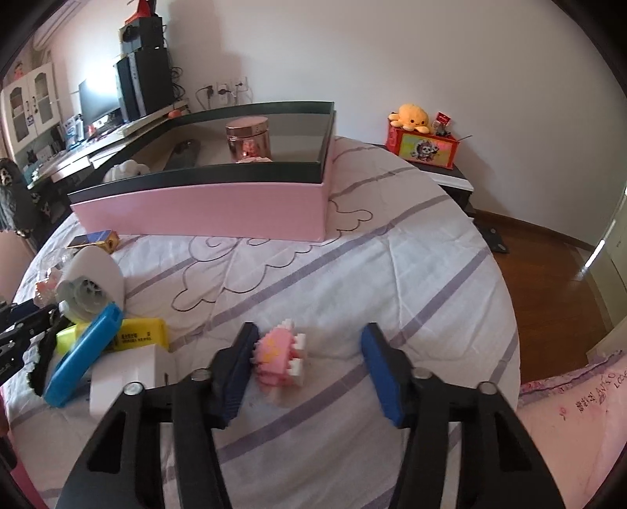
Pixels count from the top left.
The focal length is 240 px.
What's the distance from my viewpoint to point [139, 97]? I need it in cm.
69.2
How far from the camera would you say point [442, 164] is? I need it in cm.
95.5
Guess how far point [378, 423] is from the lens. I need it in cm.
8.8
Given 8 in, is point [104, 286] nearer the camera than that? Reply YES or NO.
YES
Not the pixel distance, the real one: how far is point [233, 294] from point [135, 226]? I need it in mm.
132
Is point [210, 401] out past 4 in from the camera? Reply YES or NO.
NO
